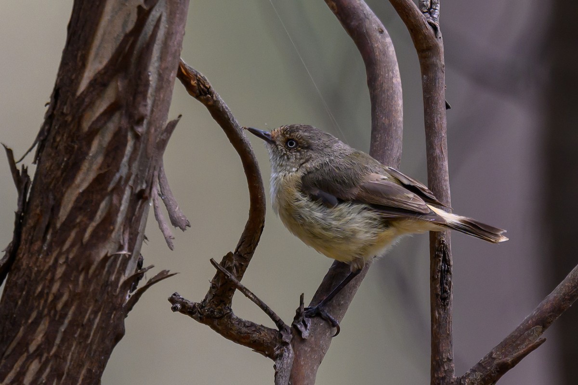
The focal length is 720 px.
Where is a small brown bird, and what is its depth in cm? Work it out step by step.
Pixel: (350, 200)
Endpoints: (246, 129), (505, 239)
Span in the image = sqrt((505 - 246)^2 + (239 - 129)^2) = 281 px
Real span: about 9.8 cm
Distance = focal length * real span / span in the image = 720 * 9.8 / 281 = 25.1 cm
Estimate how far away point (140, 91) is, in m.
0.166
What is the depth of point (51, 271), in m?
0.167
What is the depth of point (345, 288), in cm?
24.5
